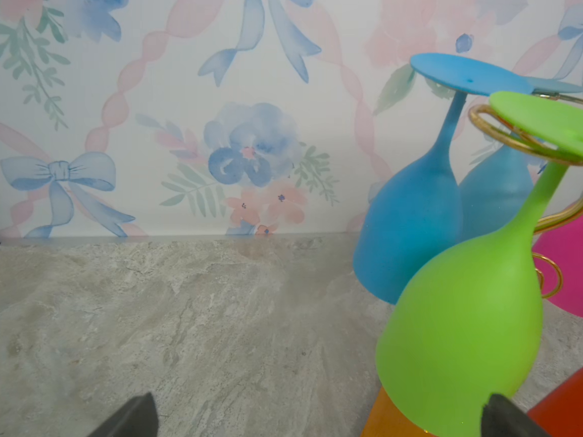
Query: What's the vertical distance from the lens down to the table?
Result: 38.0 centimeters.
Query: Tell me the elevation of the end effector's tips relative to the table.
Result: 28.6 centimeters.
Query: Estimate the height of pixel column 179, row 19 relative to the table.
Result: 30.1 centimeters.
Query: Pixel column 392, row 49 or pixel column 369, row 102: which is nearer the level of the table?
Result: Pixel column 369, row 102.
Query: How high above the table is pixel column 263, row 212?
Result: 2.7 centimeters.
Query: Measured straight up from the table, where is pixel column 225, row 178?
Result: 9.0 centimeters.
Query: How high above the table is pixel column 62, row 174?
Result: 8.9 centimeters.
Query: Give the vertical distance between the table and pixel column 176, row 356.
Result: 0.0 centimeters.
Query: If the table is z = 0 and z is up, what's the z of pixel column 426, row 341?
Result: 23.3 centimeters.
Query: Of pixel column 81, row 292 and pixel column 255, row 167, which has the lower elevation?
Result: Pixel column 81, row 292.
